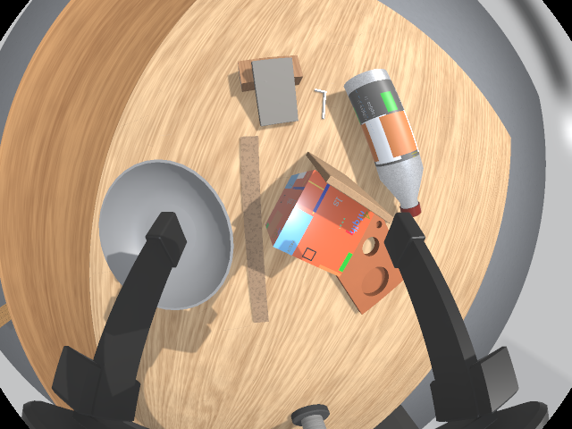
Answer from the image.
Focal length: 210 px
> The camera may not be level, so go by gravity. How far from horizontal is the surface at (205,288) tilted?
58°.
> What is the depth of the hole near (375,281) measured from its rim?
11 millimetres.
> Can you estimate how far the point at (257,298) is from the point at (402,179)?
239 millimetres.
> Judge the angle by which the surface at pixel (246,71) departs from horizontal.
0°.
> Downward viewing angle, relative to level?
78°.
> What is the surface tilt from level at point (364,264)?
0°.
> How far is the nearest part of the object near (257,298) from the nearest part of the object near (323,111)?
85 millimetres.
